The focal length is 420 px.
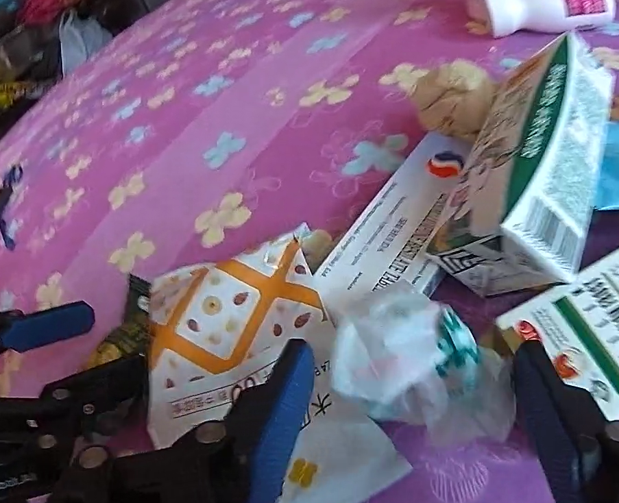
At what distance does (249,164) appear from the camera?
284mm

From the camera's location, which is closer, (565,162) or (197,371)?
(565,162)

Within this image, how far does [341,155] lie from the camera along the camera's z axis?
0.256m

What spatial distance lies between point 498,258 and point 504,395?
0.153 feet

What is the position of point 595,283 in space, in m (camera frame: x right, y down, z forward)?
(0.096, 0.012, 0.119)

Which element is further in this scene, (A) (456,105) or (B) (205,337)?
(A) (456,105)

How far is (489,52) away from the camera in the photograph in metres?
0.285

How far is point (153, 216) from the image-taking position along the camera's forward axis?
0.951 ft

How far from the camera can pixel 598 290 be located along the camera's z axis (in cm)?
11.7

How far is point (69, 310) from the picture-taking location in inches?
8.29

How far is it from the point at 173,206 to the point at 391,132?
0.513ft

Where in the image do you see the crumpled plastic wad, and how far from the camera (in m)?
(402,360), 0.118 m

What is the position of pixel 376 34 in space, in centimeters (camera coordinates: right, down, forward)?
(5.6, -20.9, 36.5)

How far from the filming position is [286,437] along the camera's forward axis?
3.73 inches

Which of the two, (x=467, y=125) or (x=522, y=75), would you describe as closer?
(x=522, y=75)

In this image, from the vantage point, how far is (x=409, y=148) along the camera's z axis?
9.36 inches

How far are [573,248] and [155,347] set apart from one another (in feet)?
0.539

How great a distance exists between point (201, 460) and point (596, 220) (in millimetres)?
182
